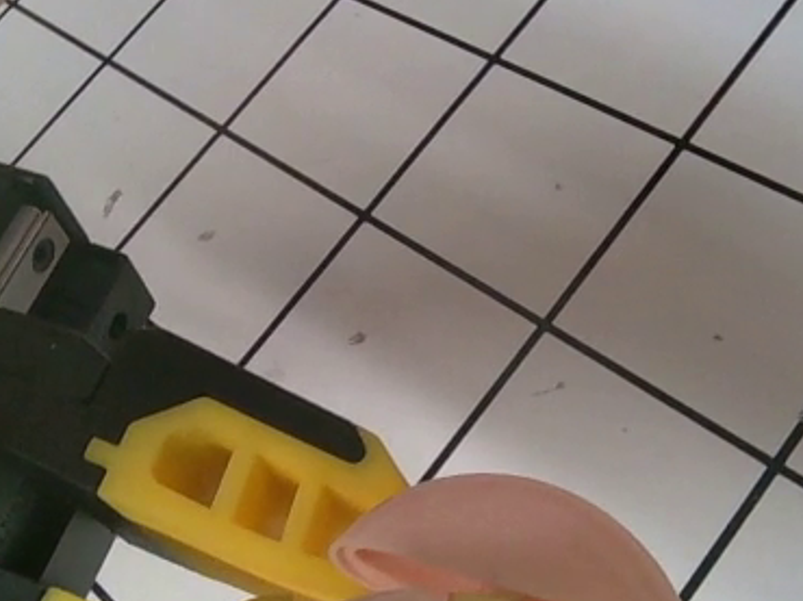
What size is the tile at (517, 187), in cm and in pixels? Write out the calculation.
Actual size ≈ 9.3 cm
Edges: (460, 264), (580, 104)
Apparent size = √((580 − 460)² + (264 − 104)²) = 200 px
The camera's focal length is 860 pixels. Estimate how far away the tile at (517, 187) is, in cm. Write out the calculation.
Distance from the camera = focal length × actual size / apparent size = 860 × 9.3 / 200 = 40.0 cm
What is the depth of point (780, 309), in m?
0.33
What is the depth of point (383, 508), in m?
0.11
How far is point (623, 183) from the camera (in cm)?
36.4
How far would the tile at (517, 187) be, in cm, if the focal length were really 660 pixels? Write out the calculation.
Distance from the camera = focal length × actual size / apparent size = 660 × 9.3 / 200 = 30.7 cm
